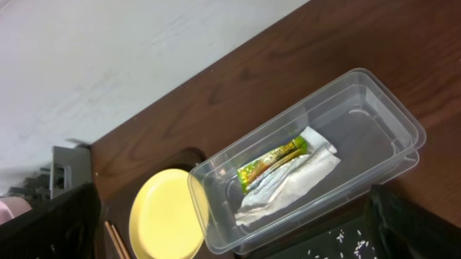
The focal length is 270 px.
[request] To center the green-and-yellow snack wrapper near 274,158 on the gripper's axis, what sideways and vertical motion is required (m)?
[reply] right 0.074 m / down 0.195 m
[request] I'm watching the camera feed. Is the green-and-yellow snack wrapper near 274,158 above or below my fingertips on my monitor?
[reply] above
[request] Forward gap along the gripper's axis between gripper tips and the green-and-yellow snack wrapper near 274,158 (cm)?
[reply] 30.7 cm
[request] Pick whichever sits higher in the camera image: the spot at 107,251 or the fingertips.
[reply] the fingertips
